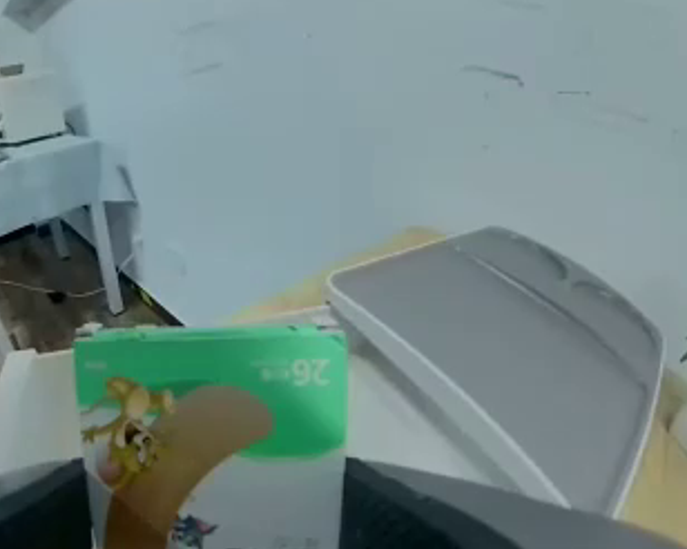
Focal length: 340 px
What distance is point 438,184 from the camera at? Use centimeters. Around 51.9 cm.
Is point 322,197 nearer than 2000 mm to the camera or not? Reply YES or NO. YES.
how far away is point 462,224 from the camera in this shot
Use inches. Depth: 20.5 in.
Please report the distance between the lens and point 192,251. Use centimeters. Maybe 93.2 cm.
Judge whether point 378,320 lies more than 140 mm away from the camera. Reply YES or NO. YES.
